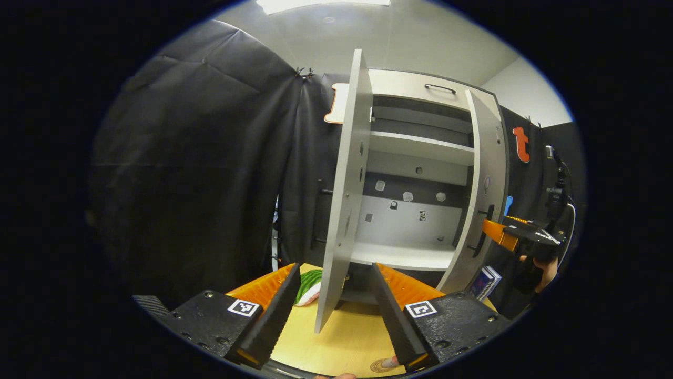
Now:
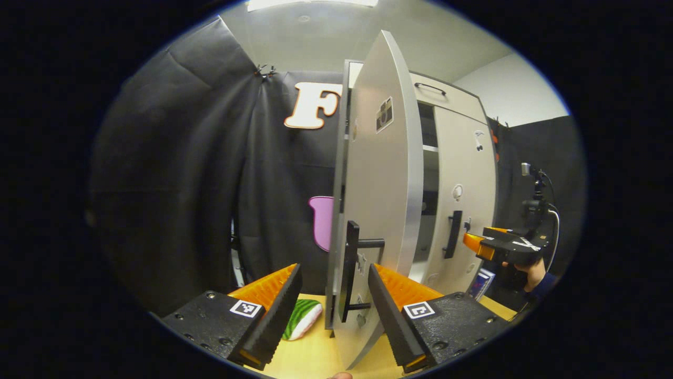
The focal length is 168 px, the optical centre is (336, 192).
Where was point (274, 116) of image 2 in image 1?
[315, 112]
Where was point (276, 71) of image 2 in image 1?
[314, 73]
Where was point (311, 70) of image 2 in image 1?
[344, 72]
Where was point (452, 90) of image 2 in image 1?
[464, 88]
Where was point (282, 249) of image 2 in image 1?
[316, 223]
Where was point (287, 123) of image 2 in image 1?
[326, 119]
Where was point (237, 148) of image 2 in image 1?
[284, 139]
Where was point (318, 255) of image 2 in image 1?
hidden
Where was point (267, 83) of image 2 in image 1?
[307, 83]
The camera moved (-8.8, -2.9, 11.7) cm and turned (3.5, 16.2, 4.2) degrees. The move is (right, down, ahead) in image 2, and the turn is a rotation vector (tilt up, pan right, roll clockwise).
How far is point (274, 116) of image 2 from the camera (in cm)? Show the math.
Same point in image 1: (315, 112)
Lens distortion: too large to triangulate
Depth by eye: about 63.2 cm
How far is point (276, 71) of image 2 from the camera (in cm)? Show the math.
Same point in image 1: (314, 73)
Lens distortion: too large to triangulate
Depth by eye: about 61.7 cm
